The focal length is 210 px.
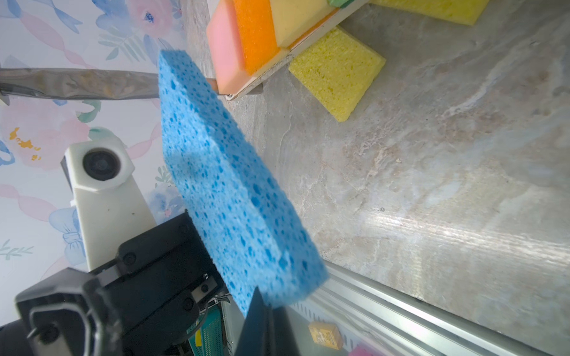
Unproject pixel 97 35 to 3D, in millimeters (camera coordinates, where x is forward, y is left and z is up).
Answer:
(534, 501, 357)

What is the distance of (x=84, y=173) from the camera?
0.140 meters

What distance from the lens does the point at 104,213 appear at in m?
0.147

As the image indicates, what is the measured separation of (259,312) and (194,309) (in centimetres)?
9.5

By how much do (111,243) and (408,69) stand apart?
304 mm

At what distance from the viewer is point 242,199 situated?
79 mm

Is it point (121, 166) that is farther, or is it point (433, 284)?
point (433, 284)

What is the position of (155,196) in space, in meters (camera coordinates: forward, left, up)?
(0.635, 0.402, -0.054)

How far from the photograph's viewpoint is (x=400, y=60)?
23.2 centimetres

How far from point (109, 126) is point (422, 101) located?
2.297ft

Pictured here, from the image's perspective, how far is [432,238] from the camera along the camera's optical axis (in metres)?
0.243

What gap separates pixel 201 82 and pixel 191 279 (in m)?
0.131

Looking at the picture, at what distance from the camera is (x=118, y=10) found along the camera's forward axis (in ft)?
1.849

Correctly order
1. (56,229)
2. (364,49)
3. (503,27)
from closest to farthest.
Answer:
(503,27), (364,49), (56,229)

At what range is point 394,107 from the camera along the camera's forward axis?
0.246 metres

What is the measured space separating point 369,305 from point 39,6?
2.953 ft

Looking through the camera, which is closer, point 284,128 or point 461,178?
point 461,178

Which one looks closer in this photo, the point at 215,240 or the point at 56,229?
the point at 215,240

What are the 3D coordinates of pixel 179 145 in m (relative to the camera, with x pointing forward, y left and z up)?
(0.119, 0.061, 0.017)

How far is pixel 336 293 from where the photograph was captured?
0.361 meters

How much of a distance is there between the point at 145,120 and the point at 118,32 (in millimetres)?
230

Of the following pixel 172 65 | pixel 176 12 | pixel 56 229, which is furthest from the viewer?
pixel 176 12

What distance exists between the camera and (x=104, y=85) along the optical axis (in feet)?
0.834
